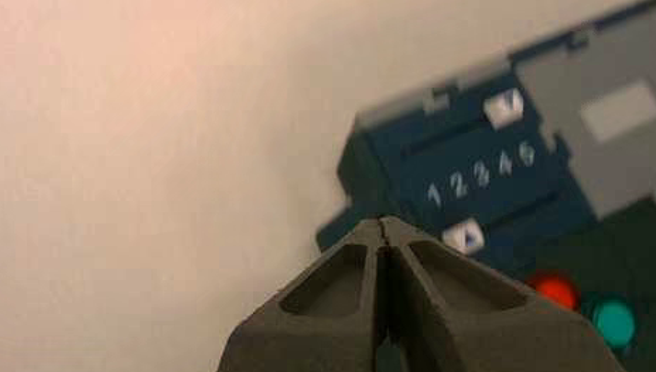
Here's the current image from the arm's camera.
Prompt: Please tell me the depth of the spot at pixel (154, 249) as seen from the camera.
(A) 8.4in
(B) 30.0in
(C) 4.4in
(D) 15.9in
Response: D

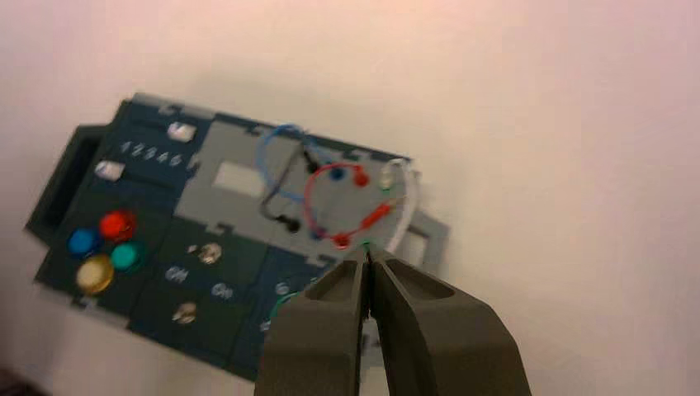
Prompt: Please tell me the depth of the top slider at (180, 131) as seen from the camera.
(A) 6.5in
(B) 13.2in
Response: B

